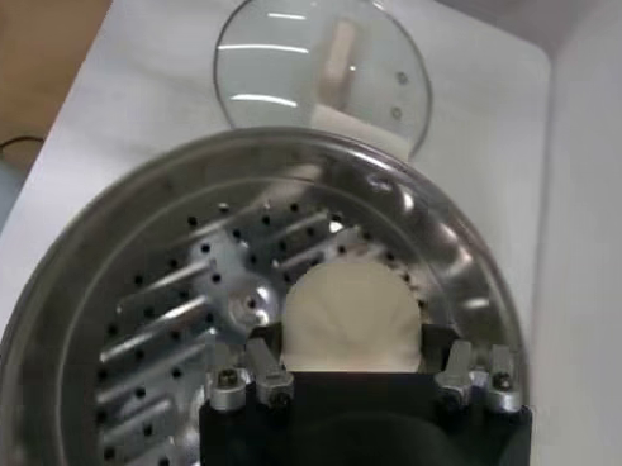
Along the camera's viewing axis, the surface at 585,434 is 396 mm out.
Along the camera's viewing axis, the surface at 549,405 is 452 mm out.
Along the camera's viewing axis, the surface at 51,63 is 1245 mm out.
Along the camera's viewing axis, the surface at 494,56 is 607 mm out.
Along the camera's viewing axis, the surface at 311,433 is 132 mm out.
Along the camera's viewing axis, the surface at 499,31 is 622 mm out.
